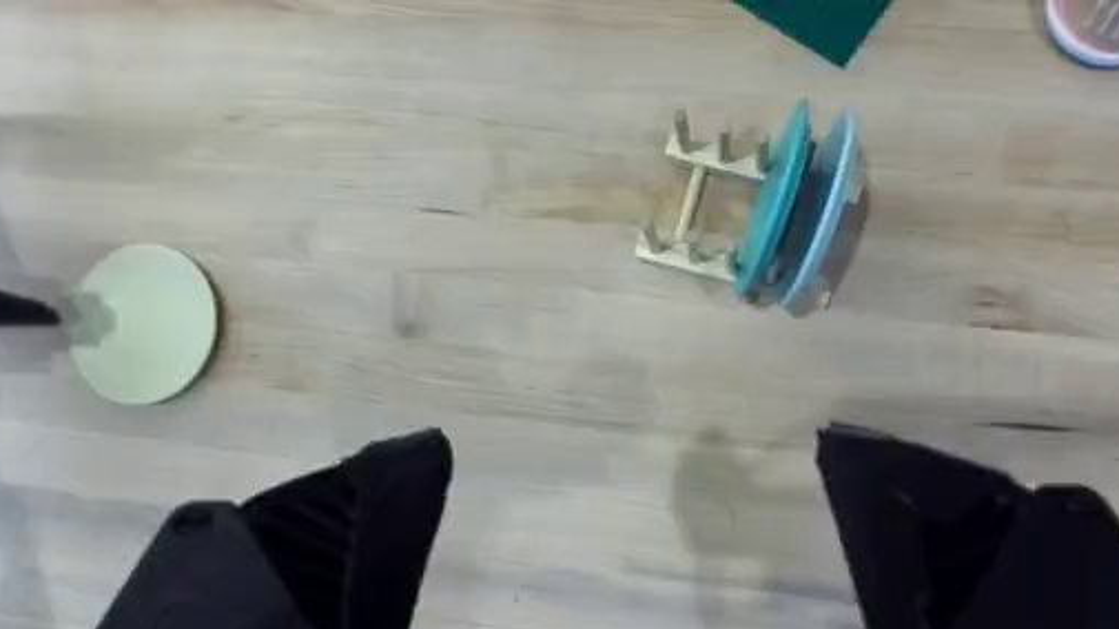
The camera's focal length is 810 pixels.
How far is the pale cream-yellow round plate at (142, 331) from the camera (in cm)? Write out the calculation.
True size ≈ 11.6 cm
Opposite edges: (144, 244), (144, 404)
Size in the image = 404 - 244 = 160 px
Depth = focal length · true size / size in the image = 810 · 11.6 / 160 = 58.7 cm
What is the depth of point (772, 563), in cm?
51.1
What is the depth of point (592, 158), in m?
0.547
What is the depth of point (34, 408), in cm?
59.3
